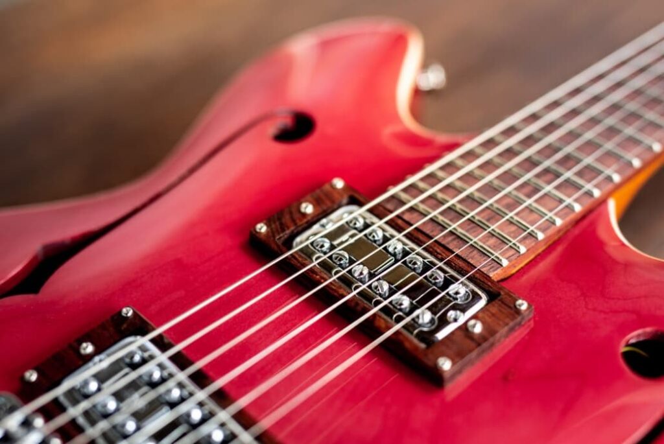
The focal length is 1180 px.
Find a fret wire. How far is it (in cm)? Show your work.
Location: (452, 228)
Endpoints: (395, 192), (507, 264)
Size in pixels = sqrt((507 - 395)**2 + (264 - 192)**2) = 133 px
Actual size ~ 4.9 cm
Depth = focal length * actual size / size in pixels = 1180 * 4.9 / 133 = 43.5 cm
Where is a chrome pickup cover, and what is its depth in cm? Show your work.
Location: (392, 273)
Endpoints: (312, 226), (468, 317)
Size in pixels = sqrt((468 - 312)**2 + (317 - 226)**2) = 181 px
Actual size ~ 6.4 cm
Depth = focal length * actual size / size in pixels = 1180 * 6.4 / 181 = 41.7 cm
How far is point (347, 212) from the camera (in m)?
0.447
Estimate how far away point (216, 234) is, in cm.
44.0
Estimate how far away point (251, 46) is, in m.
0.638
